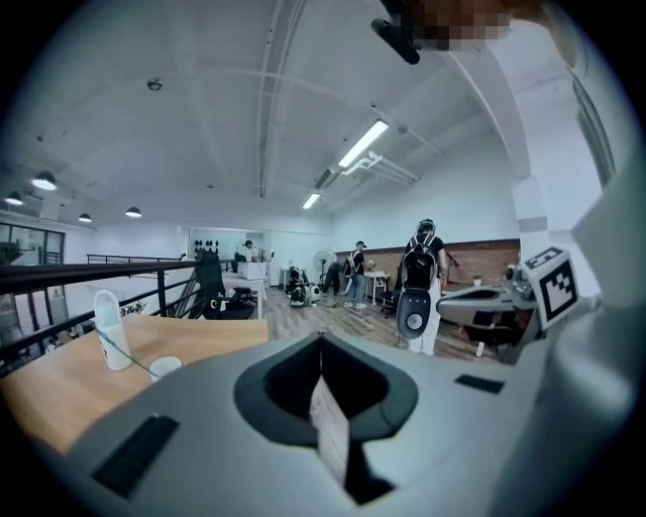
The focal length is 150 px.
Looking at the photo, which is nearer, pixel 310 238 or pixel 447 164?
pixel 447 164

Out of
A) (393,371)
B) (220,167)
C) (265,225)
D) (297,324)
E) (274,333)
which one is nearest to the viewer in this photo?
(393,371)

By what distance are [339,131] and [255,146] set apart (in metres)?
1.749

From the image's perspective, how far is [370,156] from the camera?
204.0cm

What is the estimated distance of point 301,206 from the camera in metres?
5.120

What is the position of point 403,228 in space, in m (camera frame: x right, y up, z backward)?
(1.781, 0.657, -3.010)

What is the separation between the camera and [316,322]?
2.385 m

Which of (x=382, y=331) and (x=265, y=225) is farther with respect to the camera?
(x=265, y=225)

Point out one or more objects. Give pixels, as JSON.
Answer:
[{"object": "cup", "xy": [164, 366]}]

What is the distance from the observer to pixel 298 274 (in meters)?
4.394

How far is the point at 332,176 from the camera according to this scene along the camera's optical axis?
278.0cm

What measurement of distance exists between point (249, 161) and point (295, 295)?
10.980 feet

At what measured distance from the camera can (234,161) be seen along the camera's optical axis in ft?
9.802

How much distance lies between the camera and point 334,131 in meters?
2.220

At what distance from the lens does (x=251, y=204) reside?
15.271 ft

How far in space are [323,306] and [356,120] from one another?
359.7 centimetres

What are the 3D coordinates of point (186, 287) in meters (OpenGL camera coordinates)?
(-3.484, -0.733, -3.140)

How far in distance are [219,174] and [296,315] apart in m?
4.183
